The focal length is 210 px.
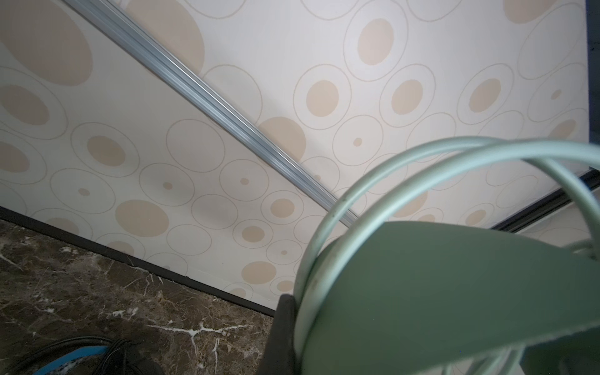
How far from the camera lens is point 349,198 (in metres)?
0.085

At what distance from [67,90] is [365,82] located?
0.476 m

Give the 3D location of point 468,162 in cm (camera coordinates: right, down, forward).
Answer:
(5.1, -0.7, 6.2)

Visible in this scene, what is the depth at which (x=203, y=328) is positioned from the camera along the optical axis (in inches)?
20.43

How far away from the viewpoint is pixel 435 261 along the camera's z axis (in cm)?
6.4

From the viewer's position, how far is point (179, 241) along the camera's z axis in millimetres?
526

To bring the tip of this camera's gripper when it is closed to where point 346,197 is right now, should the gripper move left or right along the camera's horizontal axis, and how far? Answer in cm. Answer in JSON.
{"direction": "right", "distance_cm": 2.1}

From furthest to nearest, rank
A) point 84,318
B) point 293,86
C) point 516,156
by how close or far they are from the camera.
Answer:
point 84,318 → point 293,86 → point 516,156

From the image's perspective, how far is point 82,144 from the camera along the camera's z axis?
37.0 cm

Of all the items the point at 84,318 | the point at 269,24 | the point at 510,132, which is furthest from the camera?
the point at 510,132

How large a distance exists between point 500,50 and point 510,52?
22 millimetres

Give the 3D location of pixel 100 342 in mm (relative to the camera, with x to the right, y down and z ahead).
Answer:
(-333, 245, 352)

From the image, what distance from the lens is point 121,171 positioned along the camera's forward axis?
40.7 centimetres

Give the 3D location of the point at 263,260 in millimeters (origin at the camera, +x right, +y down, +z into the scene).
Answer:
(-97, 197, 607)

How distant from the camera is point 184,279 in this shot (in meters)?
0.566

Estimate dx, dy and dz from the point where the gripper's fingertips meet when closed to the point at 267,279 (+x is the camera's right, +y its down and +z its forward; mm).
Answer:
(-94, 218, 564)

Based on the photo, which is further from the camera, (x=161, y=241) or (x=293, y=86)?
(x=161, y=241)

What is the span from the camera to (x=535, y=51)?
36.8 cm

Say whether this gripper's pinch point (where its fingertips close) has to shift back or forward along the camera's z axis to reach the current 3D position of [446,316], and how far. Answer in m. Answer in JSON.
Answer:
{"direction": "back", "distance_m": 0.042}

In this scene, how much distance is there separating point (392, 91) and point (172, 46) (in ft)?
1.191

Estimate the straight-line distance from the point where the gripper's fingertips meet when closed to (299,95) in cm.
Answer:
33.8

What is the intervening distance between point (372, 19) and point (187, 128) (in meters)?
0.347

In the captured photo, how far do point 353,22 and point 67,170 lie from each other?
1.832 feet

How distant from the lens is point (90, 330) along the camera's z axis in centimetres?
38.0

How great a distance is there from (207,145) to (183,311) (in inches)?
15.31

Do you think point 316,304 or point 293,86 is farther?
point 293,86

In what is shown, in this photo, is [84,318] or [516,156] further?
[84,318]
